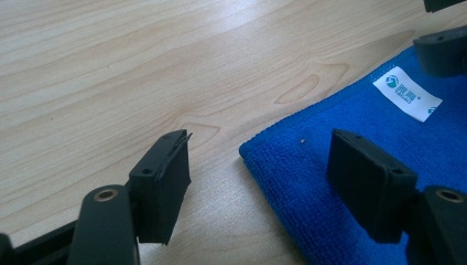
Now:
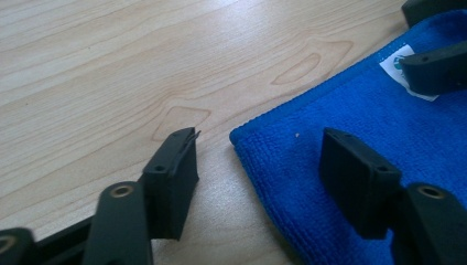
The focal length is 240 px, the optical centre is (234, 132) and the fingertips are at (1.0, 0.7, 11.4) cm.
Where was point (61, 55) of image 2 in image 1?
[82, 73]
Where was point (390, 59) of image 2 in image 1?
[382, 78]
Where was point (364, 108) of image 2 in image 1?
[359, 126]
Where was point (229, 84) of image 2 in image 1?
[236, 103]
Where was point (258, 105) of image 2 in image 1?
[263, 122]
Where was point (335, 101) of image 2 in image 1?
[335, 116]
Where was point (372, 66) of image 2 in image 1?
[367, 86]
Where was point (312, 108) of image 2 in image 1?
[314, 120]
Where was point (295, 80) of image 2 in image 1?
[296, 99]
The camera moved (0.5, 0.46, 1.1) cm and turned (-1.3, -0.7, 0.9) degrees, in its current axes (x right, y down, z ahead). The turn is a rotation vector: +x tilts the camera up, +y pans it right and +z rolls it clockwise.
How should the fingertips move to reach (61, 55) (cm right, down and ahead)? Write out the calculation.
In image 1: (82, 73)
Lens distortion: small
Without the rotation = (82, 73) rotated by (1.3, 0.7, -0.9) degrees = (84, 70)
Disparity in x = 84 - 61 = 23 px
Pixels from centre = 84 - 234 = -150 px
Depth = (focal length * move right - pixels from centre * move ahead) / disparity = (240 * 0.5 - (-150) * 1.1) / 23 = (120 - (-165)) / 23 = 285 / 23 = 12.4 cm
Right of the camera = (x - centre x) * depth / focal length = (61 - 234) * 12.4 / 240 = -8.9 cm
Down from the camera = (y - centre y) * depth / focal length = (55 - 132) * 12.4 / 240 = -4.0 cm
From the fingertips = (right, down, depth) - fingertips = (-8.9, -4.0, 12.4) - (1.0, 0.7, 11.4) = (-9.9, -4.7, 1.0) cm
Would the fingertips close on that exact spot? no
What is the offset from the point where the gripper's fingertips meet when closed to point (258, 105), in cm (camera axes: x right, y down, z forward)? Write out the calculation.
In image 1: (263, 122)
Lens distortion: small
Without the rotation = (263, 122) rotated by (1.3, 0.7, -0.9) degrees = (266, 116)
Disparity in y = 116 - 105 = 11 px
Pixels from centre = 116 - 132 = -16 px
Depth = (focal length * move down - pixels from centre * move ahead) / disparity = (240 * 0.46 - (-16) * 1.1) / 11 = (110.4 - (-17.6)) / 11 = 128 / 11 = 11.6 cm
Right of the camera = (x - centre x) * depth / focal length = (258 - 234) * 11.6 / 240 = 1.2 cm
Down from the camera = (y - centre y) * depth / focal length = (105 - 132) * 11.6 / 240 = -1.3 cm
From the fingertips = (right, down, depth) - fingertips = (1.2, -1.3, 11.6) - (1.0, 0.7, 11.4) = (0.2, -2.0, 0.2) cm
Would the fingertips close on that exact spot? no
